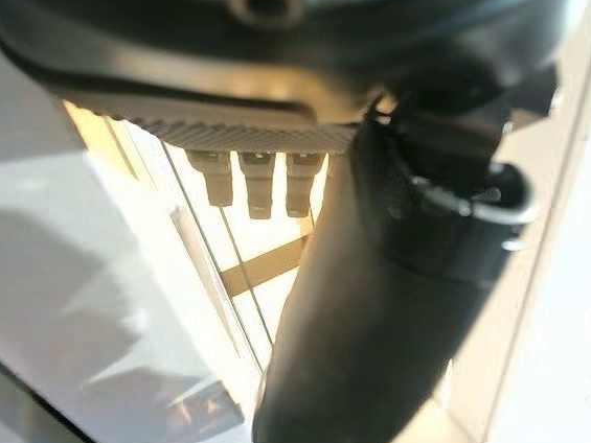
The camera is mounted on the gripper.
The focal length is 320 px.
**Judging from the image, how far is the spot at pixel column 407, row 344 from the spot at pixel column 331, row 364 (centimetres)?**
1.5 cm

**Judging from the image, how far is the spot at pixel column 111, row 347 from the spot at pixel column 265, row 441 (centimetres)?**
6.0 cm

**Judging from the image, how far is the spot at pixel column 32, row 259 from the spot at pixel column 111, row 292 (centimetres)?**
2.0 cm

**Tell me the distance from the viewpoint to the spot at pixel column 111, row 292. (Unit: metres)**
0.090 m

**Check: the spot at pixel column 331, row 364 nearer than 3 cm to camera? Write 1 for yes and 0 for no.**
0

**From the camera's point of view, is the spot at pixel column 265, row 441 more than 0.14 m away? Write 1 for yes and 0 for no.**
0

